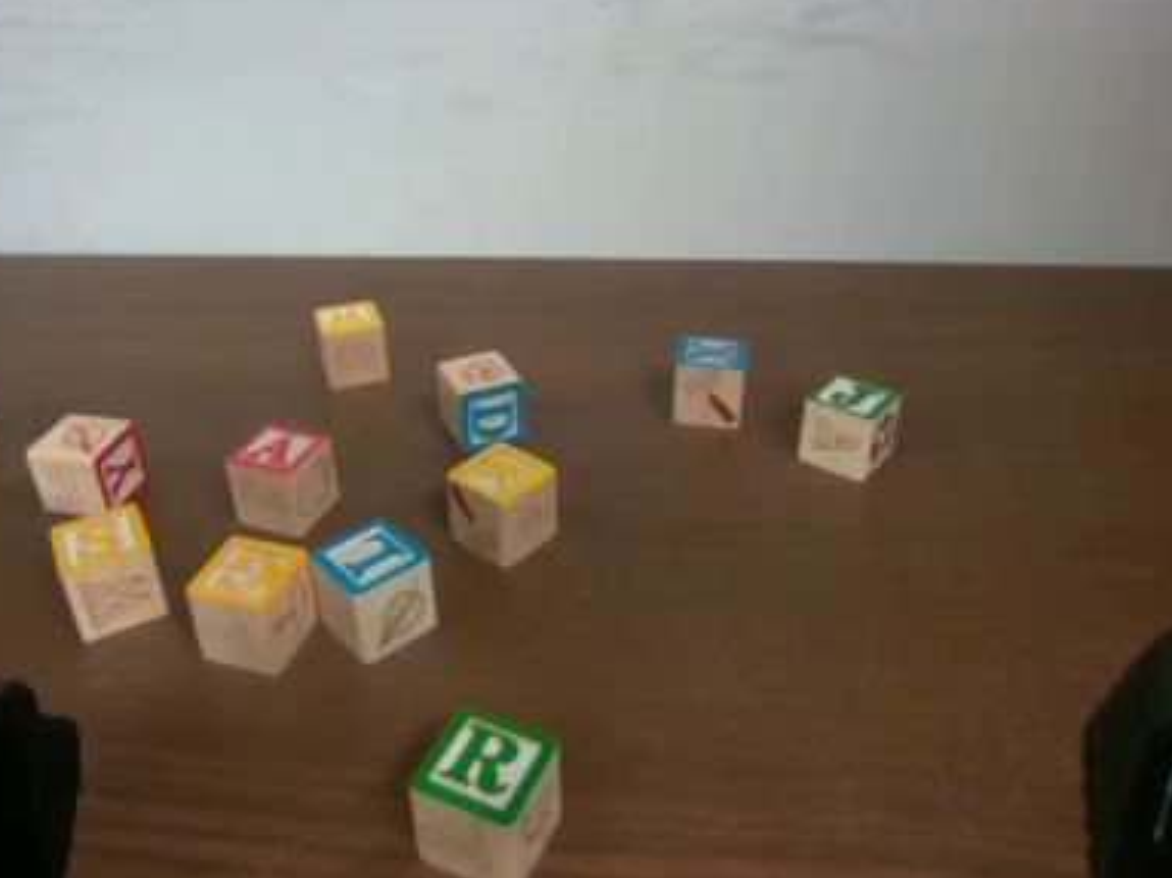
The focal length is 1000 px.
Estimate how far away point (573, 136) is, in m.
0.595
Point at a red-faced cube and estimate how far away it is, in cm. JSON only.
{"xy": [279, 463], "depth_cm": 38.9}
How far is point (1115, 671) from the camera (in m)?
0.322
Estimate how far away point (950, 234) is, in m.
0.604
